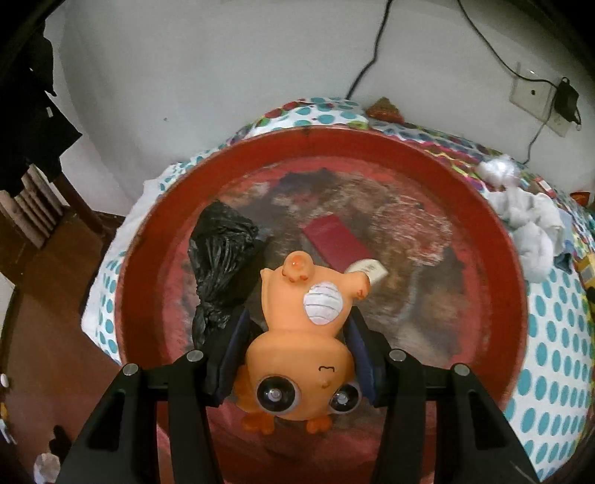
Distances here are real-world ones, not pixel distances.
Question: how far apart the spot at pixel (x=200, y=141) and the spot at pixel (x=298, y=76)
Answer in a sentence.
Answer: Measured point to point, the spot at pixel (x=200, y=141) and the spot at pixel (x=298, y=76) are 30.1 cm apart.

Question: Could you figure out which of the spot at pixel (x=298, y=76) and the spot at pixel (x=349, y=404) is farther away? Answer in a sentence.
Answer: Between the spot at pixel (x=298, y=76) and the spot at pixel (x=349, y=404), the object deeper in the scene is the spot at pixel (x=298, y=76).

Question: Report the point-to-point distance between the spot at pixel (x=178, y=135) and the spot at pixel (x=349, y=404). Answer in a sentence.
Answer: The segment joining the spot at pixel (x=178, y=135) and the spot at pixel (x=349, y=404) has a length of 64.2 cm.

Question: Determine whether the spot at pixel (x=398, y=312) or the spot at pixel (x=463, y=407) is closer to the camera. Answer in a sentence.
Answer: Between the spot at pixel (x=398, y=312) and the spot at pixel (x=463, y=407), the one more in the foreground is the spot at pixel (x=463, y=407).

Question: Compute the depth of the spot at pixel (x=200, y=141) in camera coordinates. Answer in a sentence.
Answer: The camera is separated from the spot at pixel (x=200, y=141) by 49.0 cm.

Question: Which of the spot at pixel (x=457, y=321) and the spot at pixel (x=178, y=135) is at the greater distance from the camera? Answer in a sentence.
Answer: Between the spot at pixel (x=457, y=321) and the spot at pixel (x=178, y=135), the one lying at greater depth is the spot at pixel (x=178, y=135).

